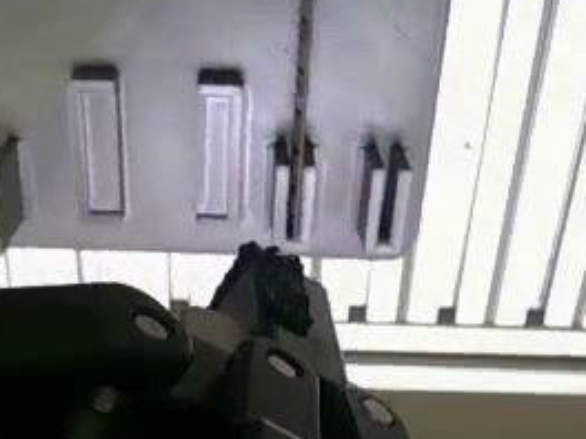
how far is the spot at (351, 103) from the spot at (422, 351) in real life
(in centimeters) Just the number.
12.8
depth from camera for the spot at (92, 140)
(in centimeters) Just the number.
34.0
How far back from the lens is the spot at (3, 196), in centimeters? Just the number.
32.6
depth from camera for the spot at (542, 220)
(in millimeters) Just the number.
376
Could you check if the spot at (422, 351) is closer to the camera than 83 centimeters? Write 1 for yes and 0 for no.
1
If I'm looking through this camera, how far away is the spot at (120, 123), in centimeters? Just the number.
34.2
